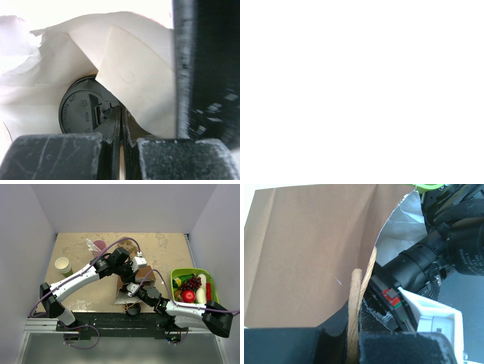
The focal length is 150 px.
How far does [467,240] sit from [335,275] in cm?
15.4

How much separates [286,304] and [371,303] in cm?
14.1

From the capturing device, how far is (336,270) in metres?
0.204

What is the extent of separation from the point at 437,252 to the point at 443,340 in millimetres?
155

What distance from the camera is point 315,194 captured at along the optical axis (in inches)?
9.62

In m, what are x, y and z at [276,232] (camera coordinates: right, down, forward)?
(-0.155, -0.074, 0.267)

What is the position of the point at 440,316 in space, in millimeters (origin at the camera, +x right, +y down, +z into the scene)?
(56, 31, 110)

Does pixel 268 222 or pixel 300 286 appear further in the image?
pixel 268 222

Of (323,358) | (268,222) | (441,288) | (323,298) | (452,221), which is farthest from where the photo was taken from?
(441,288)

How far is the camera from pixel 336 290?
0.200 meters

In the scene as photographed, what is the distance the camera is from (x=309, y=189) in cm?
25.5

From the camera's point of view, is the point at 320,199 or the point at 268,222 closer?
the point at 320,199

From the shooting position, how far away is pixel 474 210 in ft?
0.511

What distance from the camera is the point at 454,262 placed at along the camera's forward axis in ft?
0.522

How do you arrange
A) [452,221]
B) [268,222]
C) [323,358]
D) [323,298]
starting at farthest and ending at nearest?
[268,222]
[323,298]
[452,221]
[323,358]

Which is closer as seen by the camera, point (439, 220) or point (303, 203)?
point (439, 220)

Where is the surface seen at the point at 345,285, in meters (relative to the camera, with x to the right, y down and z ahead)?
(-0.024, 0.015, 0.197)

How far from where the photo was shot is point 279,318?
9.01 inches

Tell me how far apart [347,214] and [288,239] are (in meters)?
0.111

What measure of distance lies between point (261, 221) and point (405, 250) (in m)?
0.287

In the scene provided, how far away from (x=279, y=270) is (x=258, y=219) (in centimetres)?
13.7

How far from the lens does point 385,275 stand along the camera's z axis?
6.12 inches

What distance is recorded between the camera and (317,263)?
8.50 inches
